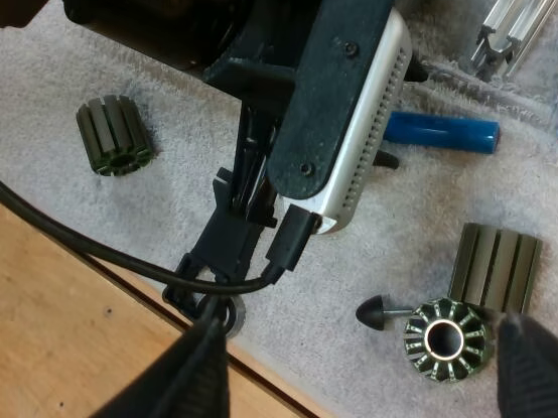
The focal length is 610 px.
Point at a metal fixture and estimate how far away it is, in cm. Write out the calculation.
Location: (446, 337)
Edges: (413, 363), (479, 316)
Size in pixels = sqrt((479 - 413)^2 + (363 - 316)^2) = 81 px
Real size: about 3.9 cm
Distance = focal length * real size / size in pixels = 610 * 3.9 / 81 = 29.4 cm
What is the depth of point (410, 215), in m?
0.356
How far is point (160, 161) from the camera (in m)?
0.424
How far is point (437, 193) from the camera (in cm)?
35.3
